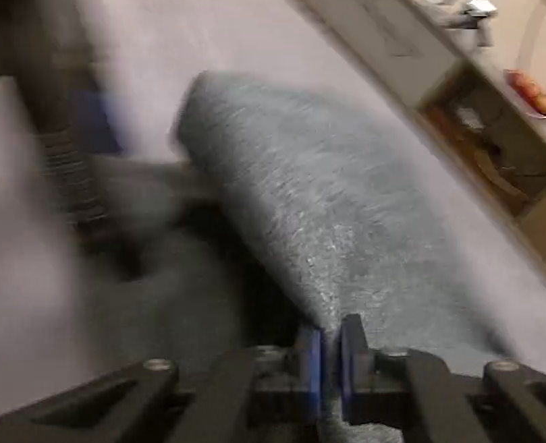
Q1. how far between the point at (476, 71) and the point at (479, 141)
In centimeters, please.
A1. 25.4

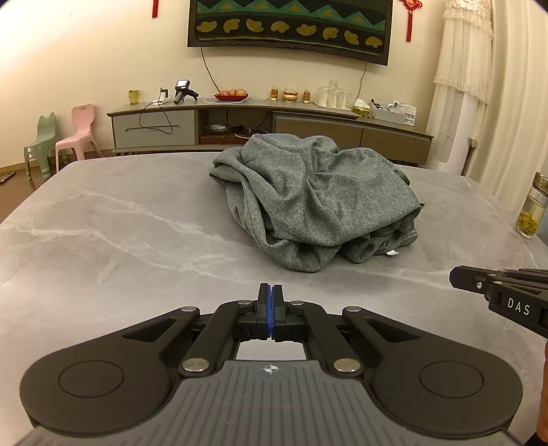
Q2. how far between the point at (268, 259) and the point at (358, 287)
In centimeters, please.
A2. 10.1

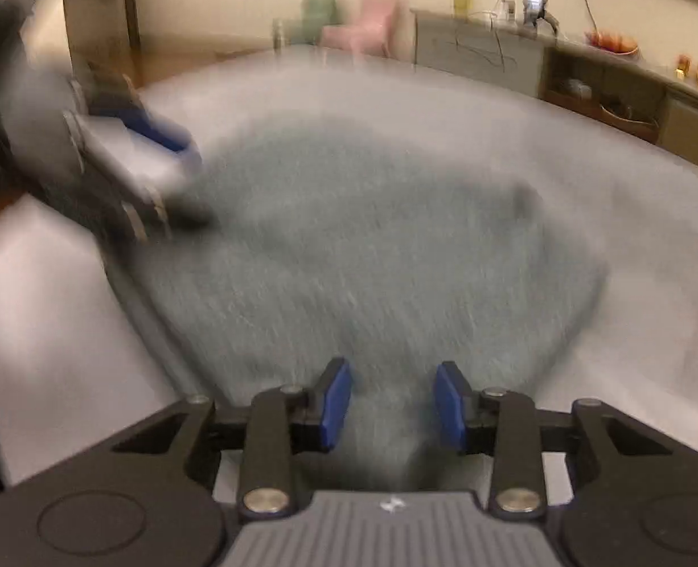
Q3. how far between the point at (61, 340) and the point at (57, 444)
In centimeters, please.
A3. 7.5

